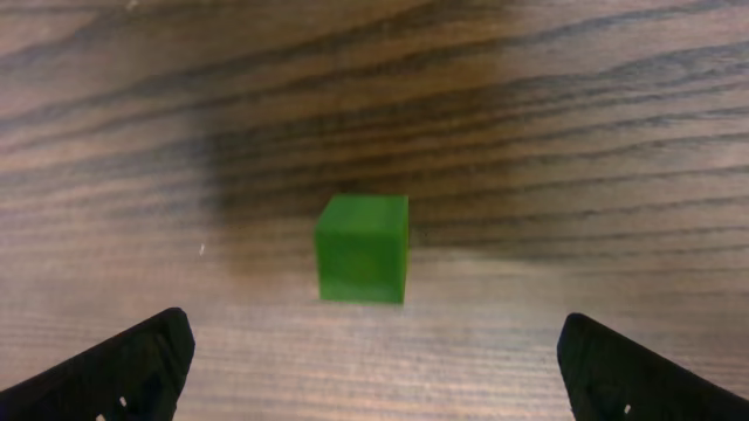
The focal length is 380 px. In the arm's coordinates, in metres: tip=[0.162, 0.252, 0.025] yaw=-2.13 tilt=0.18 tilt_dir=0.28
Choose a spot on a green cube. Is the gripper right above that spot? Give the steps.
Green cube: pixel (363, 223)
Going straight down, the gripper lands at: (381, 298)
Offset right in the image ~ -0.006 m
Offset up in the image ~ 0.021 m
Image right, in the arm's axes = (cos(yaw), sin(yaw)) = (cos(-2.13), sin(-2.13)) = (-0.531, -0.848)
Image up, in the arm's axes = (-sin(yaw), cos(yaw)) = (0.848, -0.531)
Move = offset right * image right + offset up * image up = -0.006 * (-0.531, -0.848) + 0.021 * (0.848, -0.531) = (0.021, -0.006) m
New position = tip + move = (0.162, 0.252) + (0.021, -0.006) = (0.183, 0.246) m
Distance to move = sqrt(0.021**2 + (-0.006)**2) = 0.022 m
Lined up (within 0.02 m)? 0.022 >= 0.02, so no
